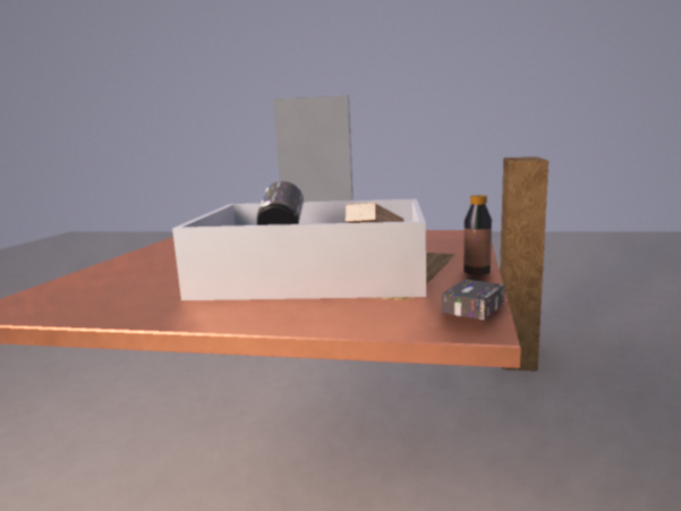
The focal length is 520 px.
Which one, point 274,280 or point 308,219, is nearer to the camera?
point 274,280

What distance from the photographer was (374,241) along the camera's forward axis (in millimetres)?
805

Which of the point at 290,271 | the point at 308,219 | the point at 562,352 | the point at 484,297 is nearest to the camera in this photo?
the point at 484,297

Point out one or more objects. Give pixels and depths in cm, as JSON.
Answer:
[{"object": "box", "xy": [473, 299], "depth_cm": 70.6}, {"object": "jar", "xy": [280, 205], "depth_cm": 89.3}, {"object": "bottle", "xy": [477, 237], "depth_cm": 91.4}, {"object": "block", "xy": [369, 214], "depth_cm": 87.4}]

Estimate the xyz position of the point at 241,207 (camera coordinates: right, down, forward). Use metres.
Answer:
(-0.210, -0.101, 1.113)

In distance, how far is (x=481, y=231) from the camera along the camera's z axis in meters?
0.911

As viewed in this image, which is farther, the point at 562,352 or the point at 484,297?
the point at 562,352

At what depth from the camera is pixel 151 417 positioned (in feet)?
6.517

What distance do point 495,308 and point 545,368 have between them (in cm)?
166.2

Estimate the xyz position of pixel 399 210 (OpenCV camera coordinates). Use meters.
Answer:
(0.124, -0.095, 1.081)

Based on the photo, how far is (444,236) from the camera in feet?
4.251

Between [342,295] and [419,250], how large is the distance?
0.143 meters

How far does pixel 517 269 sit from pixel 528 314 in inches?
8.03

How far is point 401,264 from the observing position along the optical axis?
0.809m

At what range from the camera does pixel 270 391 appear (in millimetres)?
2138

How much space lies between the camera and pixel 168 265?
1.111 metres

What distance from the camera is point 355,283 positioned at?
0.824 meters

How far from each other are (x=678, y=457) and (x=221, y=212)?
5.158 ft
